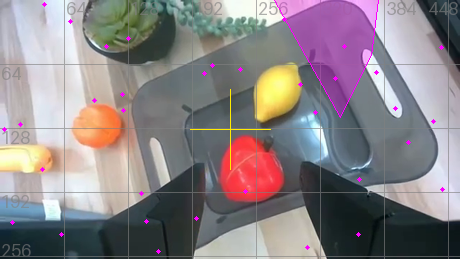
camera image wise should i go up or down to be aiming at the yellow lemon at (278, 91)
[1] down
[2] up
[2] up
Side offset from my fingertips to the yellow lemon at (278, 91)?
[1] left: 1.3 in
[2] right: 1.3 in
[2] right: 1.3 in
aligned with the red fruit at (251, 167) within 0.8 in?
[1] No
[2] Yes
[1] No
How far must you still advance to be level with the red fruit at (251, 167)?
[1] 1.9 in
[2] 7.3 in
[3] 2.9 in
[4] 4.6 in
[3] 2.9 in
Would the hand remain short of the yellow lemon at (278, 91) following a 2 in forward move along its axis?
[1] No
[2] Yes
[2] Yes
